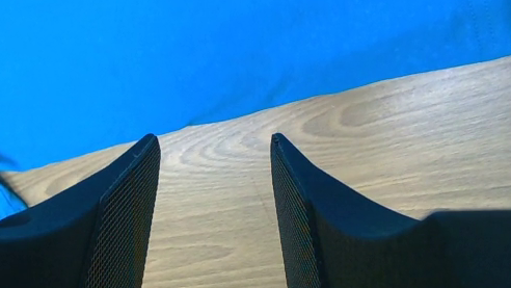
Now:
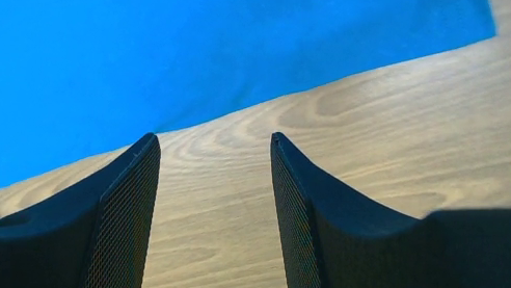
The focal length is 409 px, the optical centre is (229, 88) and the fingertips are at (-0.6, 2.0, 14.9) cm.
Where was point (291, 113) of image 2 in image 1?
[315, 121]
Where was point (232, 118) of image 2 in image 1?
[259, 121]
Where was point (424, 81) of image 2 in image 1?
[445, 100]
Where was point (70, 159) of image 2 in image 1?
[103, 144]
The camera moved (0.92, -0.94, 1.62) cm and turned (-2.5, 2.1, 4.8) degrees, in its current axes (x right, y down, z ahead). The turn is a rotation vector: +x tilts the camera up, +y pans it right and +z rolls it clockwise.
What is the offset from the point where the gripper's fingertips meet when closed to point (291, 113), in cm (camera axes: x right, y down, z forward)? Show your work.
Match in image 1: (315, 121)
Lens distortion: small
With the camera's turn undone = (315, 121) rotated by (2.5, -2.1, -4.8) degrees = (301, 96)
Shift in y = 96 - 113 = -17 px
Pixels from centre = 96 - 88 = 8 px
Depth = (focal length * move down - pixels from centre * move ahead) / shift = (409 * (-0.94) - 8 * 1.62) / (-17) = (-384.46 - 12.96) / (-17) = -397.42 / (-17) = 23.4 cm
Right of the camera = (x - centre x) * depth / focal length = (291 - 229) * 23.4 / 409 = 3.5 cm
Down from the camera = (y - centre y) * depth / focal length = (113 - 88) * 23.4 / 409 = 1.4 cm
From the fingertips = (right, down, depth) - fingertips = (3.5, 1.4, 23.4) - (-0.6, 2.0, 14.9) = (4.1, -0.6, 8.5) cm
Would closing now pinch that exact spot? no
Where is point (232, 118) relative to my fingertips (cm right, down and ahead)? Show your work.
Match in image 1: (259, 121)
Lens distortion: small
With the camera's turn undone = (259, 121) rotated by (2.5, -2.1, -4.8) degrees = (246, 101)
Shift in y = 101 - 118 = -17 px
Pixels from centre = 101 - 88 = 13 px
Depth = (focal length * move down - pixels from centre * move ahead) / shift = (409 * (-0.94) - 13 * 1.62) / (-17) = (-384.46 - 21.06) / (-17) = -405.52 / (-17) = 23.9 cm
Right of the camera = (x - centre x) * depth / focal length = (232 - 229) * 23.9 / 409 = 0.2 cm
Down from the camera = (y - centre y) * depth / focal length = (118 - 88) * 23.9 / 409 = 1.8 cm
From the fingertips = (right, down, depth) - fingertips = (0.2, 1.8, 23.9) - (-0.6, 2.0, 14.9) = (0.8, -0.2, 9.0) cm
Would closing now pinch that exact spot? no
